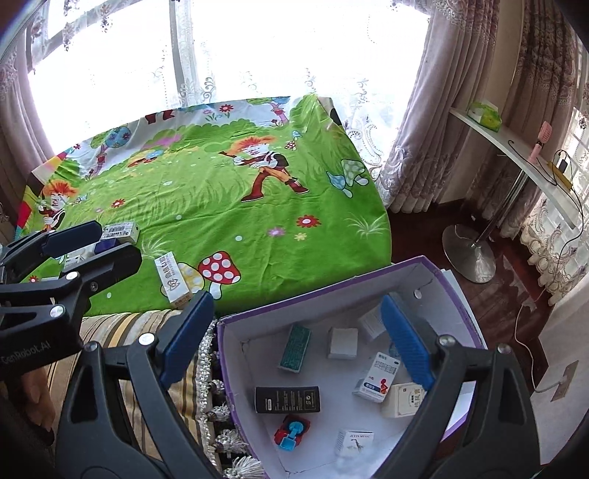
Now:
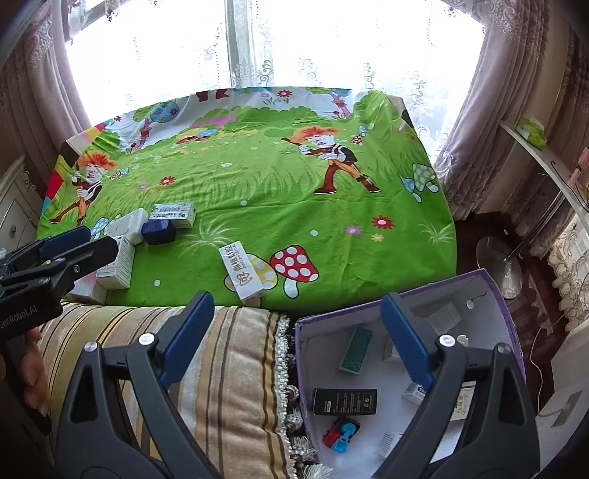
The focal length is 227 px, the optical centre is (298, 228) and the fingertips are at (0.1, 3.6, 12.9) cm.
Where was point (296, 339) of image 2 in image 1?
[218, 336]
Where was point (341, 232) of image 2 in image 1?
[264, 235]
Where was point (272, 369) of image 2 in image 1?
[195, 363]
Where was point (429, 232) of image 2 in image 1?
[357, 225]
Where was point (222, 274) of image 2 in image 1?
[158, 283]
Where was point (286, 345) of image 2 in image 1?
[209, 342]
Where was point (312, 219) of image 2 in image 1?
[238, 225]
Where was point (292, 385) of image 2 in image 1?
[218, 380]
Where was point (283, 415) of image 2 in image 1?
[203, 404]
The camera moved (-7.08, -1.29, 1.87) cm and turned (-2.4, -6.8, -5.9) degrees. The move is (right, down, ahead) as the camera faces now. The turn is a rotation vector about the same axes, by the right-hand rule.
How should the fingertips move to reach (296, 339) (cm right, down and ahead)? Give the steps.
Match in image 1: (218, 336)
Lens distortion: too large to triangulate
Estimated depth ≈ 21.5 cm
Right of the camera ≈ -0.2 cm
Down from the camera ≈ 11.4 cm
From the fingertips = (right, down, depth) - fingertips = (-0.2, 11.4, 21.5) - (0.1, 3.6, 12.9) = (-0.3, 7.8, 8.6) cm
Would closing now pinch that exact spot? no
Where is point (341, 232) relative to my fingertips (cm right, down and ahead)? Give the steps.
Match in image 1: (264, 235)
Lens distortion: small
Without the rotation = (264, 235) rotated by (2.4, 6.8, 5.9) degrees = (291, 223)
Parallax in x = 291 - 341 = -50 px
Pixels from centre = 291 - 298 = -7 px
Depth = (focal length · move right - pixels from centre · move ahead) / parallax = (227 · (-7.08) - (-7) · 1.87) / (-50) = (-1607.16 - (-13.09)) / (-50) = -1594.07 / (-50) = 31.9 cm
Right of the camera ≈ 6.2 cm
Down from the camera ≈ 0.5 cm
From the fingertips = (right, down, depth) - fingertips = (6.2, 0.5, 31.9) - (0.1, 3.6, 12.9) = (6.1, -3.1, 19.0) cm
Would closing now pinch that exact spot? no
